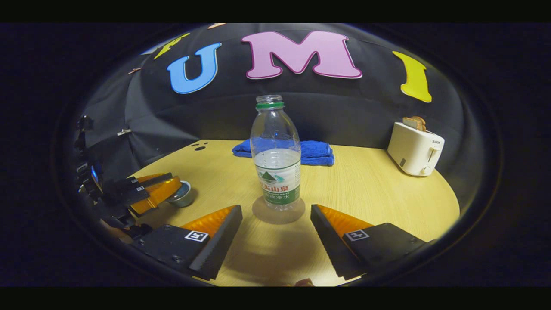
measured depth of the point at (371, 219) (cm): 17.8
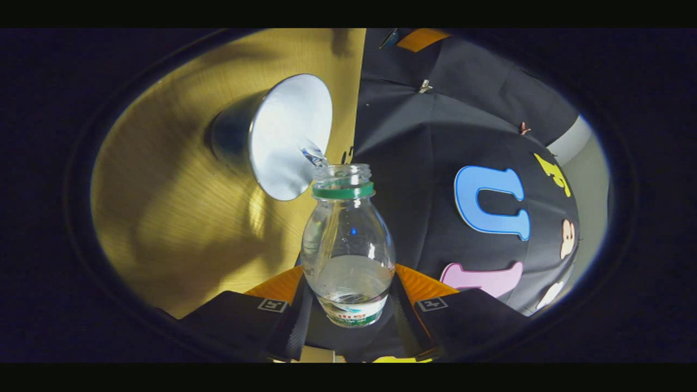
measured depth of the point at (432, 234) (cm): 39.7
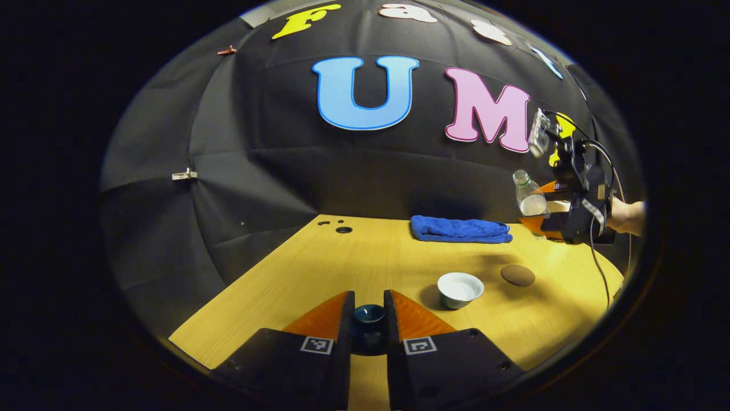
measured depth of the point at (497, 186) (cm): 57.8
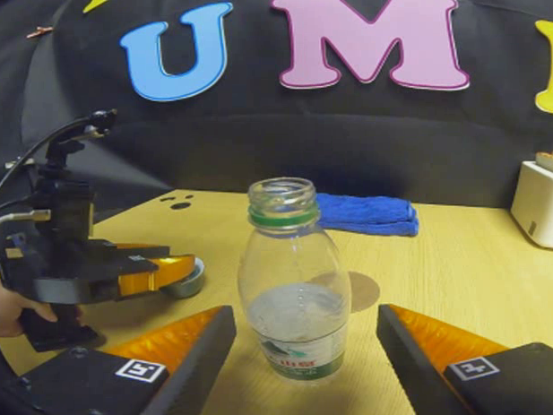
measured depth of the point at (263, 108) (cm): 56.9
